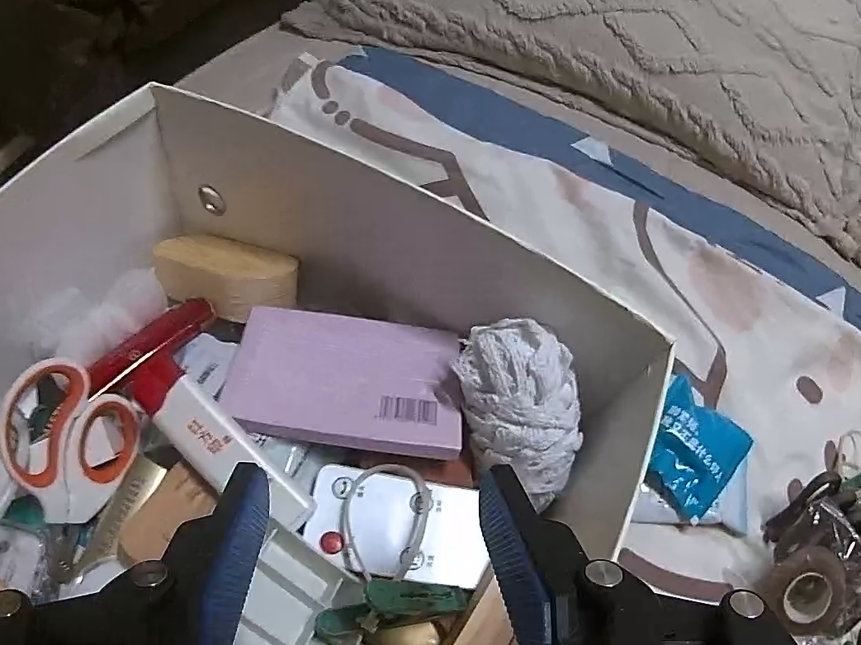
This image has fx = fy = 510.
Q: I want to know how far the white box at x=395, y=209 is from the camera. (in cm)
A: 19.6 centimetres
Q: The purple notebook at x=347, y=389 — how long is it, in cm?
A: 9.0 centimetres
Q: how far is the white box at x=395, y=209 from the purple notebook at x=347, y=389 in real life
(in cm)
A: 7.4 centimetres
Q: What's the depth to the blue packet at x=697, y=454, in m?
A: 0.228 metres
